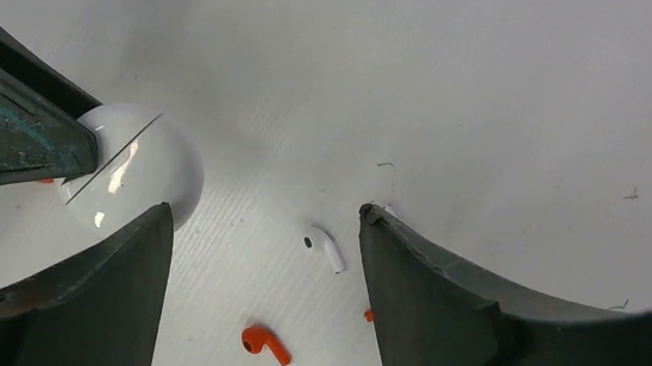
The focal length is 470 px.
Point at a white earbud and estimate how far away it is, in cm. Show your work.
Position in the image: (317, 239)
Edges: (305, 231), (346, 265)
Size in pixels = sqrt((346 - 305)^2 + (265 - 231)^2) = 53 px
True size: about 3.1 cm
Distance from the camera = focal length * true size / size in pixels = 470 * 3.1 / 53 = 27.5 cm
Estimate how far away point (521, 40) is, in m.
0.25
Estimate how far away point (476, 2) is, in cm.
25.7
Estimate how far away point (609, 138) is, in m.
0.24
